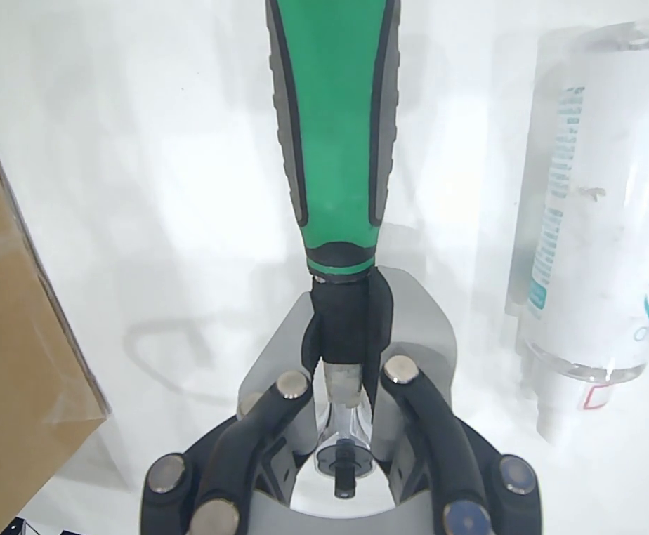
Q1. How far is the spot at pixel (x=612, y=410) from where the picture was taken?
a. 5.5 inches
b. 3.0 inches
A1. a

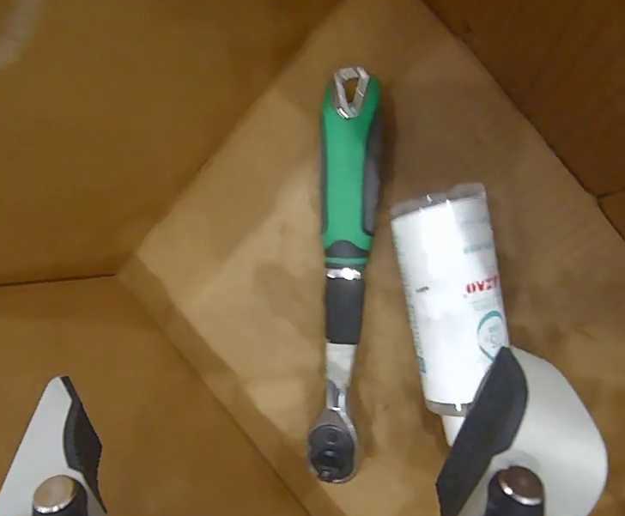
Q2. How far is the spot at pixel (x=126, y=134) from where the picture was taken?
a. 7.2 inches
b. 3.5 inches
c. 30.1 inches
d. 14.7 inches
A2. a

